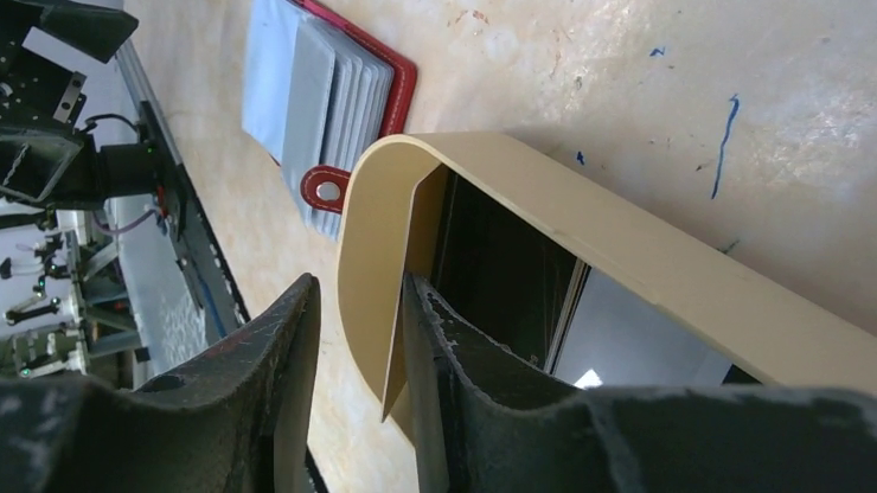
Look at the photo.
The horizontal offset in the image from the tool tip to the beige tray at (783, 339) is 3 in to the right.
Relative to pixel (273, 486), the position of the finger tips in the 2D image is higher.
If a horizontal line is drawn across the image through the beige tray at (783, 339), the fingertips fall above it.
